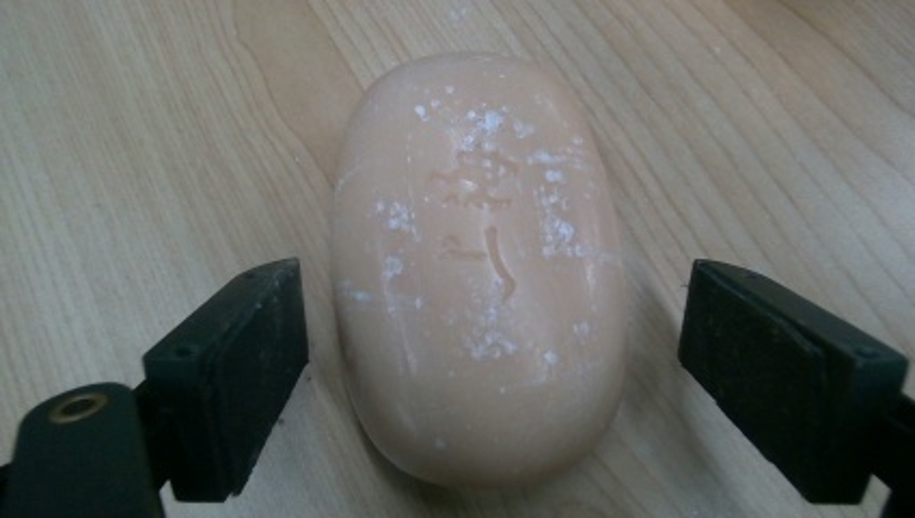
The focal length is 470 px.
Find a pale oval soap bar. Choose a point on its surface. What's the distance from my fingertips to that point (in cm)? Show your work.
Where the fingertips would meet: at (493, 286), depth ≈ 11.2 cm
Pale oval soap bar: at (478, 266), depth ≈ 8.3 cm
Ahead = object depth − fingertip depth = 8.3 − 11.2 = -2.9 cm
Right of the fingertips ≈ -0.5 cm
Down from the fingertips ≈ -0.5 cm
Total distance = √(ahead² + right² + down²) = √((-2.9)² + (-0.5)² + (-0.5)²) = 3.0 cm
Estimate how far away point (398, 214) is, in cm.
8.7
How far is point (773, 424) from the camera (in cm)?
6.8
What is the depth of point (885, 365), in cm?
5.6
